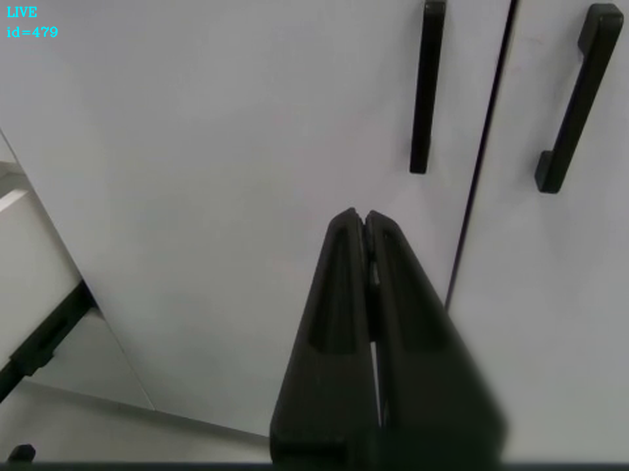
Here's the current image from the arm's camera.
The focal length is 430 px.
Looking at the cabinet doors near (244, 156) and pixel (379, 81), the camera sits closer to pixel (379, 81).
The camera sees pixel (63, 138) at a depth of 0.35 metres.
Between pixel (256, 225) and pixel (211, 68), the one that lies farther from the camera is pixel (256, 225).
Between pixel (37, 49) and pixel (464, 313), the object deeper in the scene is pixel (464, 313).
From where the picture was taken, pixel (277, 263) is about 0.40 metres away.
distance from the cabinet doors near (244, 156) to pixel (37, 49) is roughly 0.15 metres
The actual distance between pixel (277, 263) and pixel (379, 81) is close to 0.20 metres.
